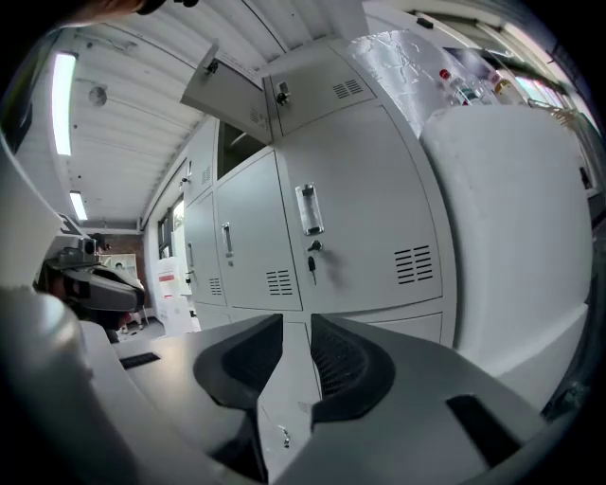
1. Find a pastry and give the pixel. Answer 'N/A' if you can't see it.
N/A
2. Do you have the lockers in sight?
Yes
